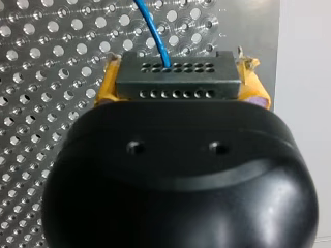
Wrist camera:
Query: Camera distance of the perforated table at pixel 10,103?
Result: 0.291 metres
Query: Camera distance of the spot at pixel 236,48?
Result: 0.281 metres
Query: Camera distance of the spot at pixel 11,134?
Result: 0.303 metres
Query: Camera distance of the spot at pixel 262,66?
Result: 0.288 metres
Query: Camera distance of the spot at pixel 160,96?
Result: 0.119 metres
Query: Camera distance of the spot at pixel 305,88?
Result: 0.353 metres
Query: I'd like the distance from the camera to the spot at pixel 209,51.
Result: 0.281 metres
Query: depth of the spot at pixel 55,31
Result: 0.269 metres
